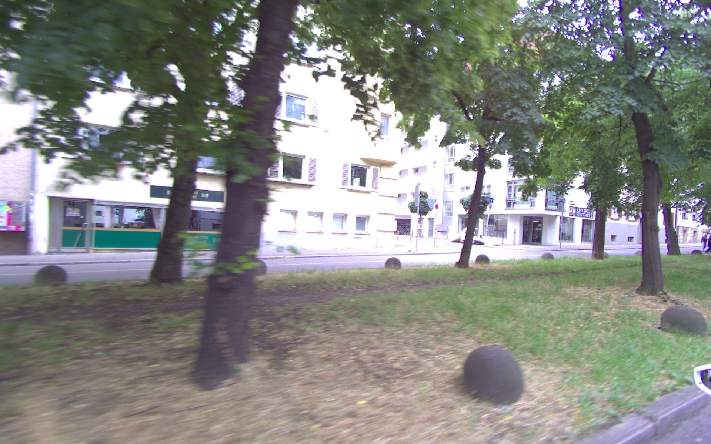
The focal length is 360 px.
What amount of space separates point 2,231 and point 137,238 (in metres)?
4.22

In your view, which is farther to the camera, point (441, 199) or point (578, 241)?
point (441, 199)

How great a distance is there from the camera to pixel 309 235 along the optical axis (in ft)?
63.5

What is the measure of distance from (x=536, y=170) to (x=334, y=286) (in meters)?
8.20

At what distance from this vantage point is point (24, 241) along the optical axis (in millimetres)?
13521

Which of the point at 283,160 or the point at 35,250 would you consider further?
the point at 35,250

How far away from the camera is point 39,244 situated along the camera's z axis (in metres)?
13.8

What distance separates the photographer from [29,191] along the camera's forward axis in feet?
44.4

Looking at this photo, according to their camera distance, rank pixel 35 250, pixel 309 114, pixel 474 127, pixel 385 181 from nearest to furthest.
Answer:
pixel 309 114
pixel 474 127
pixel 35 250
pixel 385 181

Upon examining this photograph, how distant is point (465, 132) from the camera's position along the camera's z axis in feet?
12.6

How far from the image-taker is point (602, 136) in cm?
1111

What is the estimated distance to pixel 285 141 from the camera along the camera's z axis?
299cm

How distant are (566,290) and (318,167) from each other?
47.9ft

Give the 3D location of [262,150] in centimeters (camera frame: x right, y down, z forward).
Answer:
(-76, -56, 289)

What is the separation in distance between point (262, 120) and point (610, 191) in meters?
11.5

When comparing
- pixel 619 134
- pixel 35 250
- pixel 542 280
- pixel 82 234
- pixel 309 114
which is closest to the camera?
pixel 309 114

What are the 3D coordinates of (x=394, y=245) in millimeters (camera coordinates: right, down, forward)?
(2180, 1213, 21888)

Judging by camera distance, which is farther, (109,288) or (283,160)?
(109,288)

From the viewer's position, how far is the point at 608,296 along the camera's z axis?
21.0 feet

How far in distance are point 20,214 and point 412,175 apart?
37455mm

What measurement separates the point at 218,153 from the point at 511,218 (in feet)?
104

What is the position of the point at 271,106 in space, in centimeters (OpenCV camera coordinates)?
(-70, -92, 294)

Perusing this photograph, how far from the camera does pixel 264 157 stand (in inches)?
116
